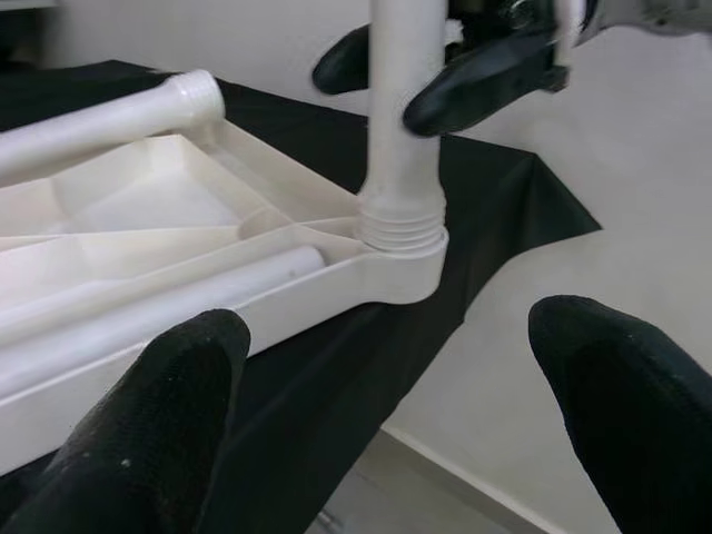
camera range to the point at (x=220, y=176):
0.370 m
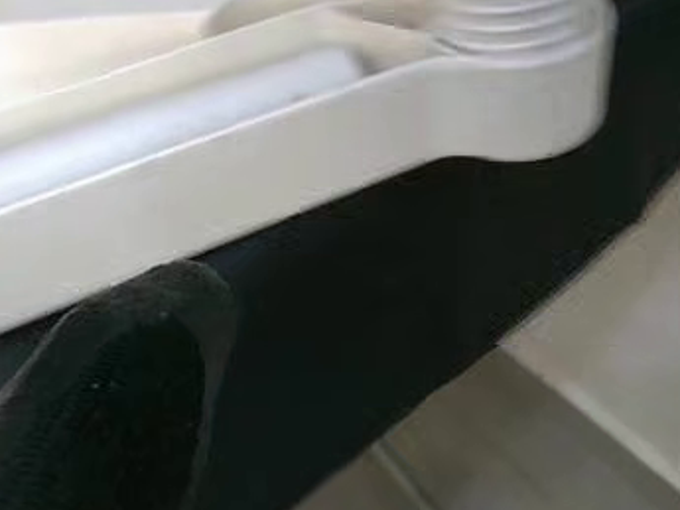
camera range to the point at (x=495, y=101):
0.220 m
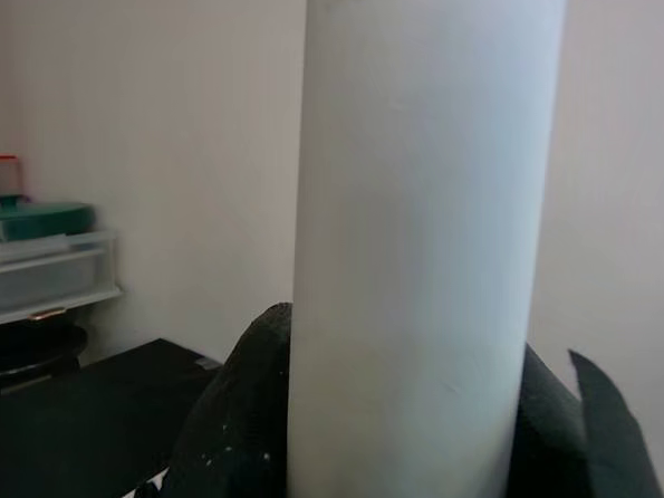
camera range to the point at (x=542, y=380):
0.066 m
